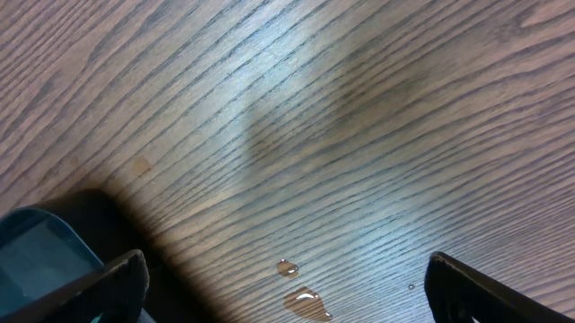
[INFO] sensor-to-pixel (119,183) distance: 0.20 meters
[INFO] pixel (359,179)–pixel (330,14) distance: 0.10 meters
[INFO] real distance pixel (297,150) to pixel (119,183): 0.13 meters
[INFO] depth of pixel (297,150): 0.18 meters
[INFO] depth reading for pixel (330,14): 0.16 meters
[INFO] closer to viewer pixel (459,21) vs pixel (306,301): Pixel (459,21)
